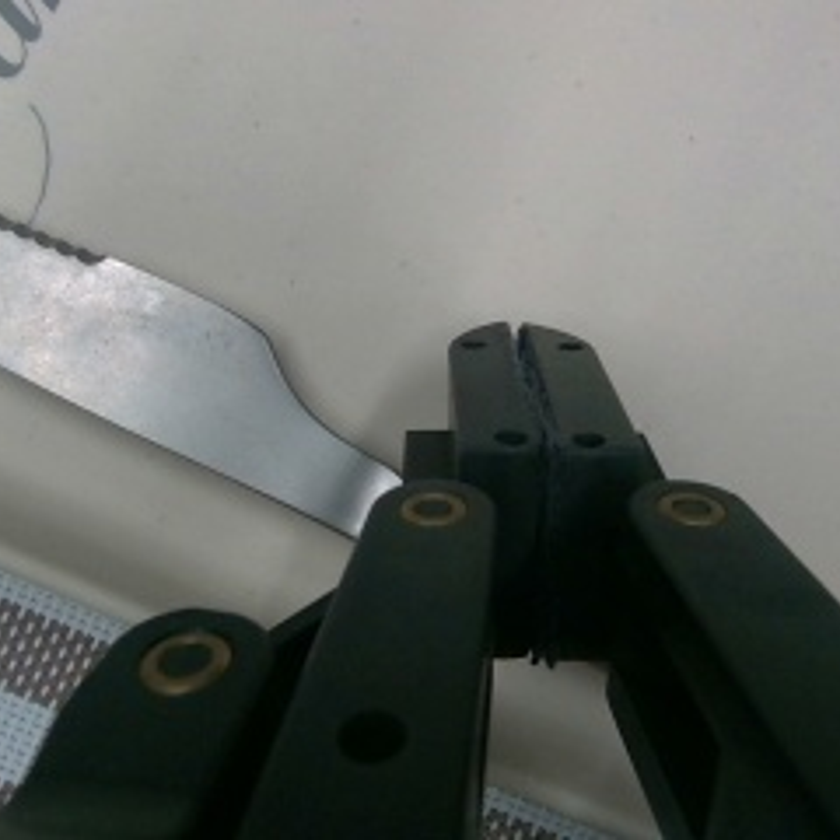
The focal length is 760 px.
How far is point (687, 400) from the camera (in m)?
0.114
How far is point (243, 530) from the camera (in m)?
0.109
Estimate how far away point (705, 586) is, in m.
0.064
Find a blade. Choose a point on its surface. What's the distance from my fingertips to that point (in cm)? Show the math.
Where the fingertips would meet: pixel (530, 433), depth ≈ 11.2 cm
Blade: pixel (71, 320), depth ≈ 10.8 cm
Forward = object depth − fingertip depth = 10.8 − 11.2 = -0.4 cm
Right of the fingertips ≈ -6.6 cm
Down from the fingertips ≈ -1.6 cm
Distance = √(forward² + right² + down²) = √((-0.4)² + (-6.6)² + (-1.6)²) = 6.8 cm
